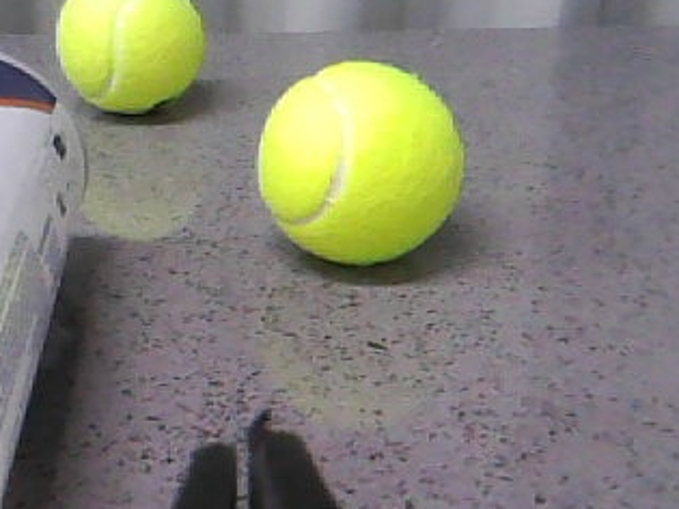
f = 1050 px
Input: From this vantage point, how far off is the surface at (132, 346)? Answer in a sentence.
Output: It's about 29 cm away.
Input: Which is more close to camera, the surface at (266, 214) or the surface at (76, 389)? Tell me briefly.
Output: Looks like the surface at (76, 389).
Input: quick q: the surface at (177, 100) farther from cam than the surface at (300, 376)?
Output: Yes
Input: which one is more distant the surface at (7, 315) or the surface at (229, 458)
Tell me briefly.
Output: Looks like the surface at (7, 315).
